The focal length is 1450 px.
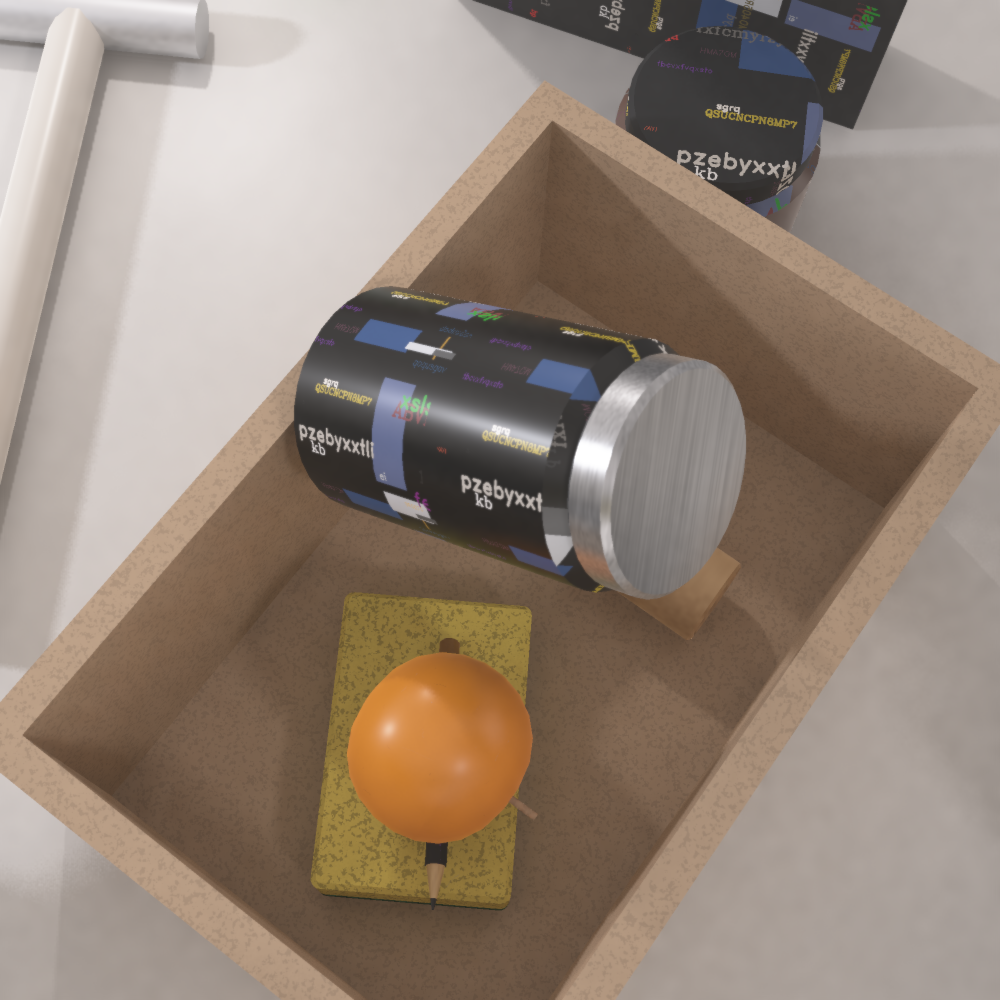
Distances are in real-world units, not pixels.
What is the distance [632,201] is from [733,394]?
13.2 cm

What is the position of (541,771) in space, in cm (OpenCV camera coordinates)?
(1.6, 10.4, 55.4)

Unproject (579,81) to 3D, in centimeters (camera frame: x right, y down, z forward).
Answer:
(3.7, -19.3, 66.8)

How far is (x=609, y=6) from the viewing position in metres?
0.649

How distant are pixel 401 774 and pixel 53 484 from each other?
228 millimetres

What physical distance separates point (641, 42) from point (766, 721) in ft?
1.160

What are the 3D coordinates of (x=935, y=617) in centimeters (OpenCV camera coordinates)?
(17.5, 4.7, 58.2)

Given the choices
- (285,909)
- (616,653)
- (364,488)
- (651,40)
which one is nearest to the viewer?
(364,488)

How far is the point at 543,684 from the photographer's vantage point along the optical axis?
0.566 metres

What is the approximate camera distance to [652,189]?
51.3cm

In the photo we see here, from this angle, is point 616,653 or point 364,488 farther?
point 616,653

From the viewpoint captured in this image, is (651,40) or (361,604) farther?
(651,40)

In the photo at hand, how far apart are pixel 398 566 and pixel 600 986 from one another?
0.212 m

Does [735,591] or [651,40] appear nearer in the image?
[735,591]

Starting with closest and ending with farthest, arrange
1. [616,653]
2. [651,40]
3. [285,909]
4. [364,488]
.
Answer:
[364,488], [285,909], [616,653], [651,40]

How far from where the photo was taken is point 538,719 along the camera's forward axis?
56.1 centimetres

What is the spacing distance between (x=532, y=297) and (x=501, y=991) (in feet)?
0.932

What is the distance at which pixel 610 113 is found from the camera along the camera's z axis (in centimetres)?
66.2

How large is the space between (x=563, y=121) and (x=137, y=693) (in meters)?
0.252

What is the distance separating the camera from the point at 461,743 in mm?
450

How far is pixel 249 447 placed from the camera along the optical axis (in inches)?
18.58

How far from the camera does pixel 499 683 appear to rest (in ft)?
1.541

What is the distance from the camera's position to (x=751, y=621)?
576mm
